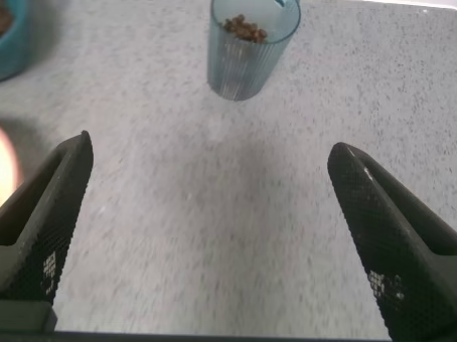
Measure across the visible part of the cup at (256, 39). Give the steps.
Physical span ~ 7.6 cm
Endpoints: (209, 37), (288, 42)
Span in pixels = sqrt((288 - 209)**2 + (42 - 37)**2) = 79 px
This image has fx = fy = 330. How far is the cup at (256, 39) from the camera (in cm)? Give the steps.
Depth = focal length * physical span / span in pixels = 330 * 7.6 / 79 = 31.7 cm
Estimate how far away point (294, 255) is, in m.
0.329
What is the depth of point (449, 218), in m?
0.347
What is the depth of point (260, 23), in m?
0.352
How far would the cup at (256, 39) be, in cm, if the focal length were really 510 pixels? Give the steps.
Depth = focal length * physical span / span in pixels = 510 * 7.6 / 79 = 49.1 cm
